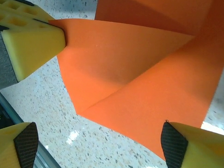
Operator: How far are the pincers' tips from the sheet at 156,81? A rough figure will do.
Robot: 6 cm.
